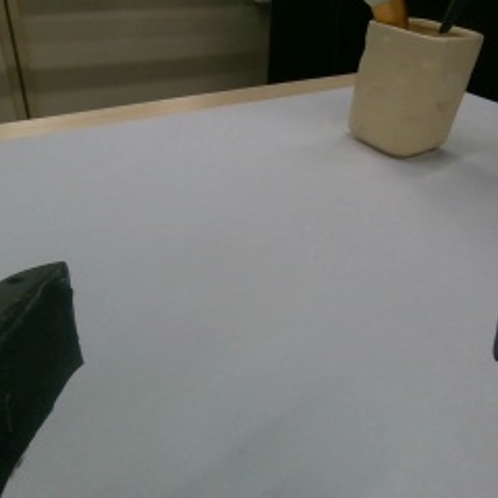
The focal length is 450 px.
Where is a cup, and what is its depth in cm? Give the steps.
Pixel: (411, 88)
Edge pixels: (358, 74), (459, 99)
Apparent size = √((459 - 358)² + (99 - 74)²) = 104 px
Physical size ≈ 9.4 cm
Depth = focal length × physical size / apparent size = 450 × 9.4 / 104 = 40.7 cm
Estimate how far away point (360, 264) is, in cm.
28.9
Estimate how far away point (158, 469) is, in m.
0.17
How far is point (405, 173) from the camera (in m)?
0.41
